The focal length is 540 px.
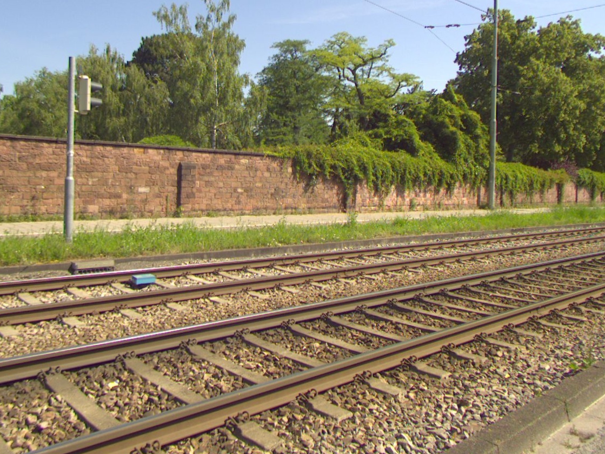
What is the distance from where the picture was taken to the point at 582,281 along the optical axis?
32.5ft

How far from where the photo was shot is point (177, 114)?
34624 mm

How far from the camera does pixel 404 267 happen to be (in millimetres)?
10128

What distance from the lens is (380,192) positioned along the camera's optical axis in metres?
23.5

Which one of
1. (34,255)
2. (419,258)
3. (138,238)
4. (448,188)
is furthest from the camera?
(448,188)

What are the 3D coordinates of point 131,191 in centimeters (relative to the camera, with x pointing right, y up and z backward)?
(-493, 97, -1497)

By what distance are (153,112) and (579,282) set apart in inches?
1366

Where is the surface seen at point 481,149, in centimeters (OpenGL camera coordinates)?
(958, 408, -3001)

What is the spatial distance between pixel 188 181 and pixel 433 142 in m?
16.5

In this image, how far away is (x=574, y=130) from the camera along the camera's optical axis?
44.2 metres

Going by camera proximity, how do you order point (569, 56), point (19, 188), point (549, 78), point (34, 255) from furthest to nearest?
point (569, 56) → point (549, 78) → point (19, 188) → point (34, 255)

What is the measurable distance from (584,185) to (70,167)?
4235cm

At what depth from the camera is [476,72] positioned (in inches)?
2185

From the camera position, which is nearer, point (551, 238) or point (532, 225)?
point (551, 238)

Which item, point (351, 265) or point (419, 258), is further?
point (419, 258)

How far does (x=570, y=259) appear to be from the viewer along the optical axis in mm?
11717

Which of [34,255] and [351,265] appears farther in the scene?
[351,265]

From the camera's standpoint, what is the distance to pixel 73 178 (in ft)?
45.0

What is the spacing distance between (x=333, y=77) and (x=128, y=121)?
1728 centimetres

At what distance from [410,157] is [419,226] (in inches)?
393

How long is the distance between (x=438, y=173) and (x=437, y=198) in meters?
1.23

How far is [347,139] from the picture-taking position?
76.7 ft

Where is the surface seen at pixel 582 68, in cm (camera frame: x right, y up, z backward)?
(2609, 1440, -5275)
